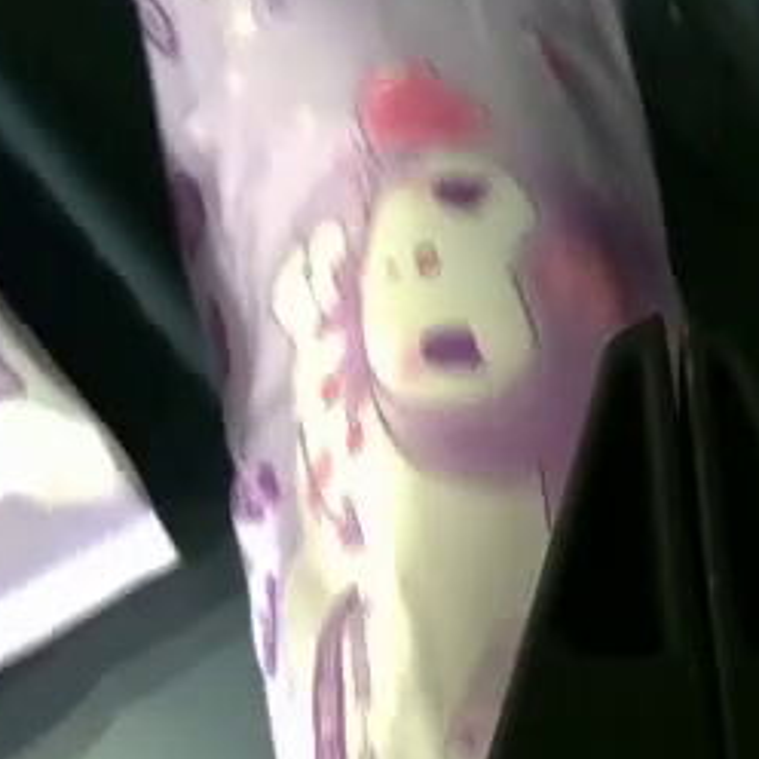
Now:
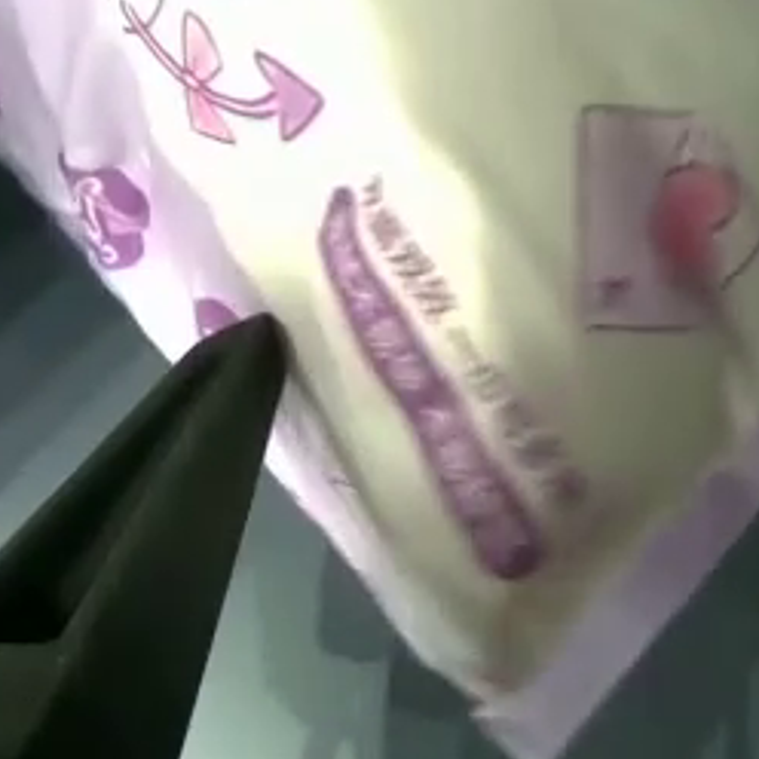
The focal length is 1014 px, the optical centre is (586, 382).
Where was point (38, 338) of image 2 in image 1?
[216, 576]
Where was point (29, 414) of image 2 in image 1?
[194, 636]
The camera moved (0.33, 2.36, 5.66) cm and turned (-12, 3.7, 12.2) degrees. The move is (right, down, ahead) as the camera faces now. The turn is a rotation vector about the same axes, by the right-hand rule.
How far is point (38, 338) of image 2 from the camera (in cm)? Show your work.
Match in image 1: (216, 576)
Lens distortion: small
Without the rotation = (216, 576) rotated by (12, -3.7, -12.2) degrees = (178, 445)
Disparity in x = 178 - 38 = 140 px
Pixels from centre = 178 - 586 = -408 px
Depth = (focal length * move right - pixels from centre * move ahead) / disparity = (1014 * 0.33 - (-408) * 5.66) / 140 = (334.62 - (-2309.28)) / 140 = 2643.9 / 140 = 18.9 cm
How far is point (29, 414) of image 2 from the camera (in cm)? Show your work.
Match in image 1: (194, 636)
Lens distortion: small
Without the rotation = (194, 636) rotated by (12, -3.7, -12.2) degrees = (174, 506)
Disparity in x = 174 - 29 = 145 px
Pixels from centre = 174 - 586 = -412 px
Depth = (focal length * move right - pixels from centre * move ahead) / disparity = (1014 * 0.33 - (-412) * 5.66) / 145 = (334.62 - (-2331.92)) / 145 = 2666.54 / 145 = 18.4 cm
